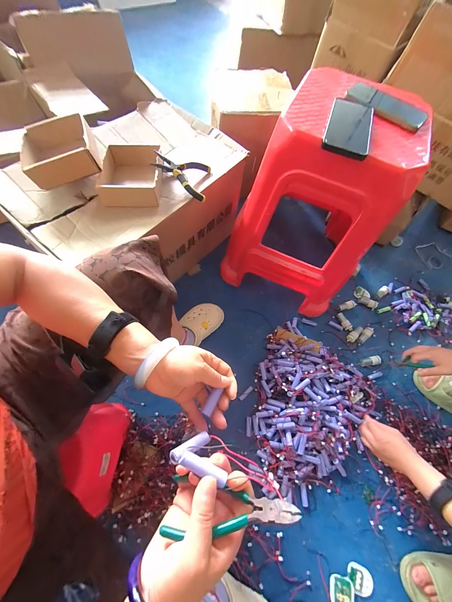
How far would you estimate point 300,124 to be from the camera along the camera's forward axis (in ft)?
1.439

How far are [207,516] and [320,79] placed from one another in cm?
78.7

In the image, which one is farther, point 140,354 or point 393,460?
point 393,460

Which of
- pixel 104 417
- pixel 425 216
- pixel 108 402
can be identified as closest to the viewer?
pixel 104 417

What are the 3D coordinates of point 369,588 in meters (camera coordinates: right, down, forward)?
(0.329, 0.661, 0.541)

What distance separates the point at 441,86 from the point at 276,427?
3.271 feet

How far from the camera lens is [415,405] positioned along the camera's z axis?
0.726 meters

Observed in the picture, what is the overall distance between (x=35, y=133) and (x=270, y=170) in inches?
22.14

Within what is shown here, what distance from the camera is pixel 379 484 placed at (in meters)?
0.629

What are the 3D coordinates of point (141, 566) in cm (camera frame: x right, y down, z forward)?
(-7.6, 24.0, 21.3)

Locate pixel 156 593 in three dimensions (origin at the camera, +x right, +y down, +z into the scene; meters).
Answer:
(-0.056, 0.237, 0.190)

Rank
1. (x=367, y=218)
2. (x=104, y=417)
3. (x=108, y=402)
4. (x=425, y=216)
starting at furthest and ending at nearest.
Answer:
(x=425, y=216) → (x=108, y=402) → (x=104, y=417) → (x=367, y=218)

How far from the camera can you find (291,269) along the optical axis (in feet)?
2.198

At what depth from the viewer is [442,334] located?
83.1 cm

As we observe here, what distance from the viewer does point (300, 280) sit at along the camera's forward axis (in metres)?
0.684

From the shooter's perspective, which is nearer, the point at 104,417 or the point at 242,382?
the point at 104,417

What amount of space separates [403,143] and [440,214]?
0.908 m

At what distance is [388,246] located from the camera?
0.976m

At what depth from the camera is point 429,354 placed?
587 mm

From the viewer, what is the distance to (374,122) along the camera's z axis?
17.61 inches

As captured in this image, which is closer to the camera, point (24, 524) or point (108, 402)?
point (24, 524)

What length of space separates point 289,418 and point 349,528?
0.291 m

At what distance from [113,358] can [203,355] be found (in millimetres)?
108
